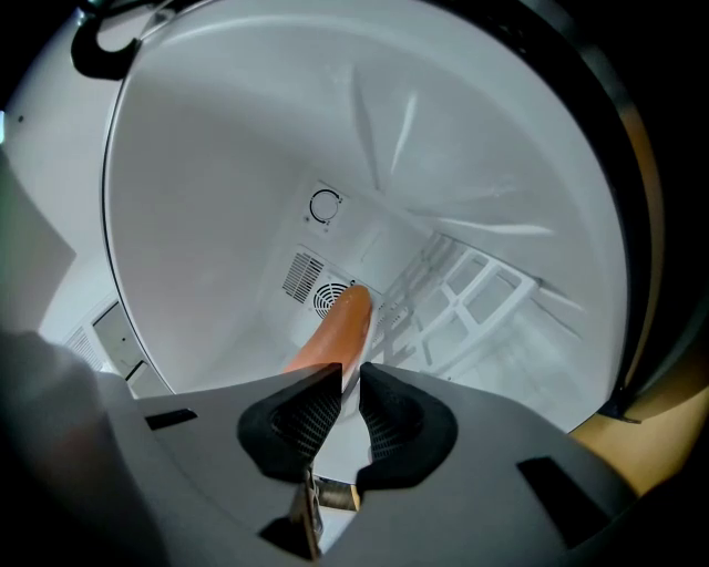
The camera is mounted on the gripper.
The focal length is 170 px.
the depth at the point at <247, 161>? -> 0.105 m
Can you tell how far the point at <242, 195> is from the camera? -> 0.126 m
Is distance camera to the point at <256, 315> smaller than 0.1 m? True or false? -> False
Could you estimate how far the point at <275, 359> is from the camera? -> 0.310 m
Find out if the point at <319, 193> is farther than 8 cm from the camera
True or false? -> True
